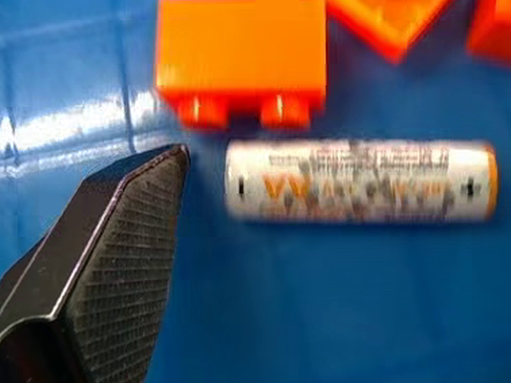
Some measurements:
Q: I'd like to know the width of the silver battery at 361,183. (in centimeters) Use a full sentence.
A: The breadth of the silver battery at 361,183 is about 1.5cm.
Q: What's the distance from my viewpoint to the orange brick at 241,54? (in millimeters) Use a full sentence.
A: Seen from the camera, the orange brick at 241,54 lies at a depth of 94mm.
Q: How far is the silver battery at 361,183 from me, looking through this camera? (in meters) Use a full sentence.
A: The z-distance from the camera to the silver battery at 361,183 is 0.095m.
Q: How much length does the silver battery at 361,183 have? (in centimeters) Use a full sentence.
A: Tip to tip, the silver battery at 361,183 measures about 4.9cm.
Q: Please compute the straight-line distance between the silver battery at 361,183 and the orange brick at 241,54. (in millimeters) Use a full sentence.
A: The vector from the silver battery at 361,183 to the orange brick at 241,54 has a length of 31mm.
